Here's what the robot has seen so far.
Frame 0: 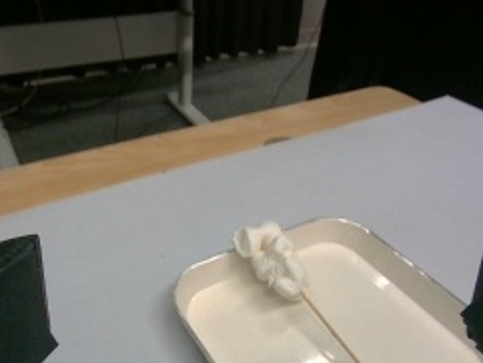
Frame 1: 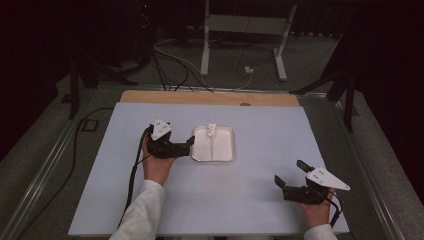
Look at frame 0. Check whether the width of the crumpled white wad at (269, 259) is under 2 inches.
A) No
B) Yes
B
